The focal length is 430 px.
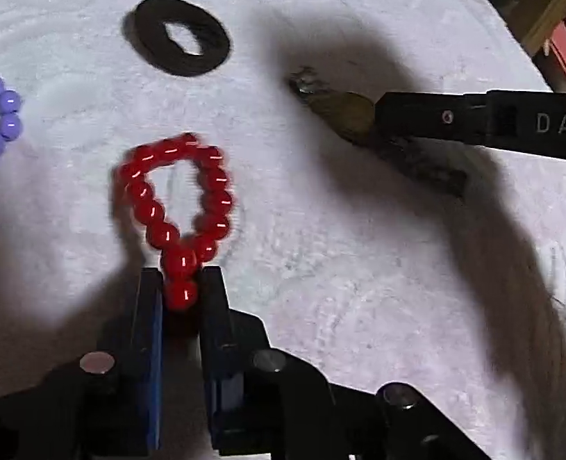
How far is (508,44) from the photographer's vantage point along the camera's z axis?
34.0 cm

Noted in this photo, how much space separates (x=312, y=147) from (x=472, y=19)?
268 mm

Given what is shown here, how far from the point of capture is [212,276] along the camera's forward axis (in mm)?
117

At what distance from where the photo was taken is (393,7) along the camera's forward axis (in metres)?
0.276

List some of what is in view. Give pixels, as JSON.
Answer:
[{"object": "black ring-shaped band", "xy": [178, 36]}, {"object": "red bead bracelet", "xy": [178, 201]}]

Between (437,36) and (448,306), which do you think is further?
(437,36)

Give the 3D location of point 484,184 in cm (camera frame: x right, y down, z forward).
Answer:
(11.4, -2.1, 21.9)

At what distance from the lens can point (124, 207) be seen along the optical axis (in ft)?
0.440

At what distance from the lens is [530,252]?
0.212m

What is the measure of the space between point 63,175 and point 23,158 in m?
0.016

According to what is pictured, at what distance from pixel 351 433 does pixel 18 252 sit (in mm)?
107

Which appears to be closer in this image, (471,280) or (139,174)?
(139,174)

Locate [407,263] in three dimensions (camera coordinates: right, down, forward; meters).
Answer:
(0.052, 0.014, 0.173)

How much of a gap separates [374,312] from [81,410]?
0.113 metres

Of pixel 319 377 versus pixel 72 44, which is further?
pixel 72 44

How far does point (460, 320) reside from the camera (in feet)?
0.559

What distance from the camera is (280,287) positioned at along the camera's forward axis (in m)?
0.145

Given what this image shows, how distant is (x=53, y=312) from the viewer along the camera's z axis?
0.112 meters
